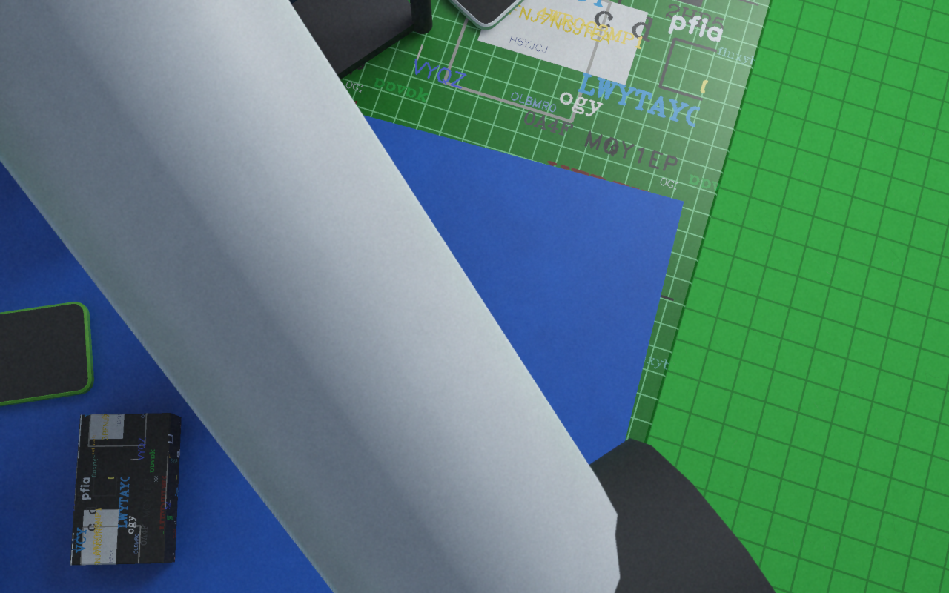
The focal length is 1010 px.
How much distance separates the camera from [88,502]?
680 millimetres

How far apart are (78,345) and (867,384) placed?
3.880 ft

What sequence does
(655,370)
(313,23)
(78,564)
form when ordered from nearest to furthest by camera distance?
(78,564) → (655,370) → (313,23)

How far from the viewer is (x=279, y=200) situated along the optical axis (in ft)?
0.719

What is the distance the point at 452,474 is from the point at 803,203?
1.449 m

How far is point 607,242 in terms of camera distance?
756 mm

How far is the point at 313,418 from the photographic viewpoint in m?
0.231

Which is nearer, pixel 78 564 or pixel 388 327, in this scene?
pixel 388 327

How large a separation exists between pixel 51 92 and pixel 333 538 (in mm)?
121

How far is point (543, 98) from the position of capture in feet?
2.567

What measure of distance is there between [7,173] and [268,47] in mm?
625

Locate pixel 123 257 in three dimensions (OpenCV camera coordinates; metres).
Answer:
(-0.078, -0.009, 0.223)

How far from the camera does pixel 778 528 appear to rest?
1.464 meters

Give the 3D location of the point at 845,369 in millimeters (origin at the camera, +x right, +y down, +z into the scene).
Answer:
(560, 110, 1519)

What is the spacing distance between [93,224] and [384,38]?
58.9 centimetres

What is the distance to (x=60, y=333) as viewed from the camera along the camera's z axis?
0.727 meters

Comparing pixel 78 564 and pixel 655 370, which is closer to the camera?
pixel 78 564

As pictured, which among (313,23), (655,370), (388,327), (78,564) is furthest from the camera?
(313,23)

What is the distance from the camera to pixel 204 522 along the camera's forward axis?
706mm

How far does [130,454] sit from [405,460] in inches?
19.98

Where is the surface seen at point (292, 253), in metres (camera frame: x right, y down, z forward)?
(-0.040, -0.009, 0.222)

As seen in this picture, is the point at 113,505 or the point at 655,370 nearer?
the point at 113,505

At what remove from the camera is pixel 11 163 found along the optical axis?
0.224 metres
